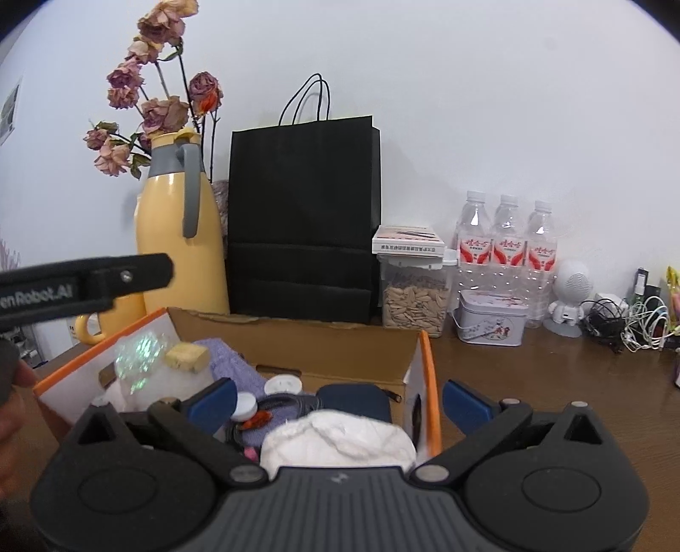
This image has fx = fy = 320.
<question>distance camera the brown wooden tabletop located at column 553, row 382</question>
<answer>The depth is 338mm.</answer>
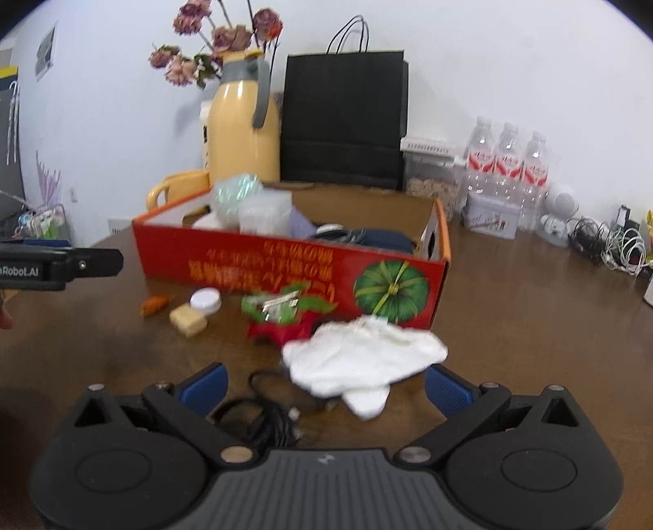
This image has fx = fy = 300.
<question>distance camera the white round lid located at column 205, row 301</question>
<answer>The depth is 268mm.</answer>
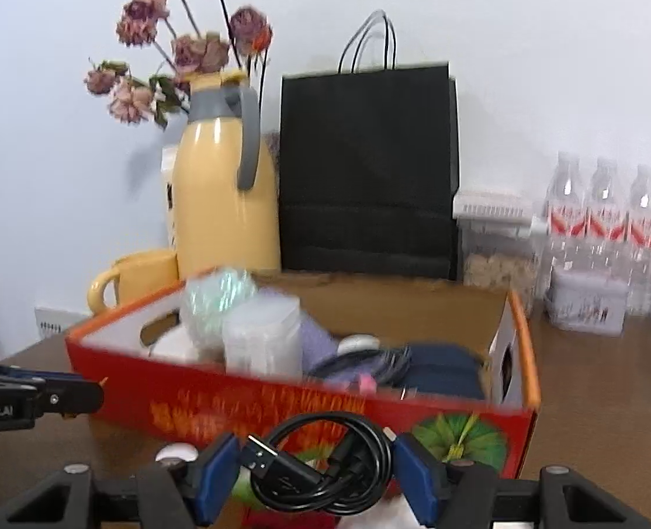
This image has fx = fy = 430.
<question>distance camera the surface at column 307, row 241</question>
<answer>The depth is 646mm.</answer>
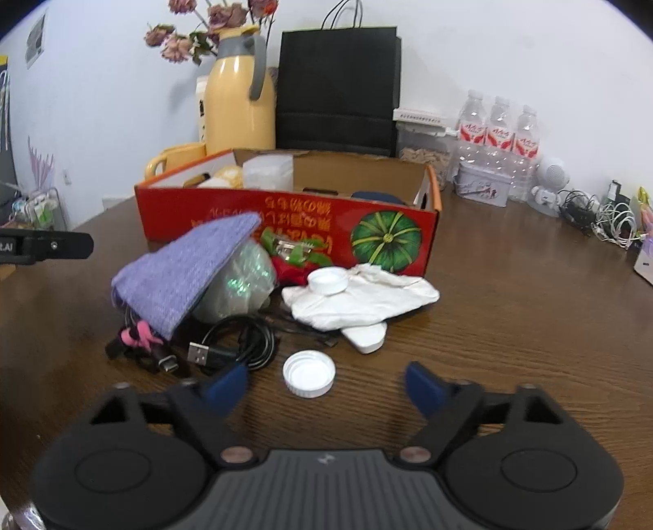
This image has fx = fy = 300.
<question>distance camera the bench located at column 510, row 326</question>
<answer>The depth is 224mm.</answer>
